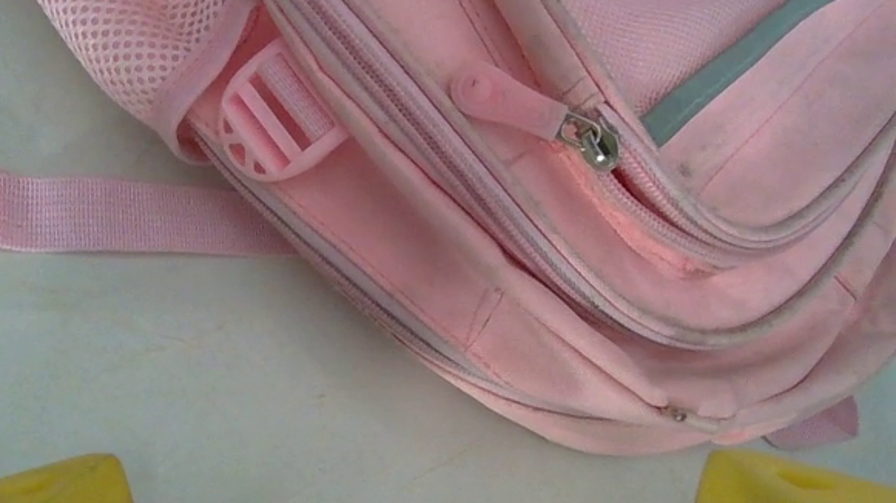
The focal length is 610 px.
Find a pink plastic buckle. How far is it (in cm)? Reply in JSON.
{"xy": [276, 128], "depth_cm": 17.0}
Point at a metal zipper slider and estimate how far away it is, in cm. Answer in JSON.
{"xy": [486, 93], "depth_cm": 15.6}
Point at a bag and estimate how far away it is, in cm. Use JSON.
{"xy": [576, 131], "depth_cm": 15.8}
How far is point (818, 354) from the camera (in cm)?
21.6
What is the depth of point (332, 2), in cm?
15.3
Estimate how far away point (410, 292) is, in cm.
18.5
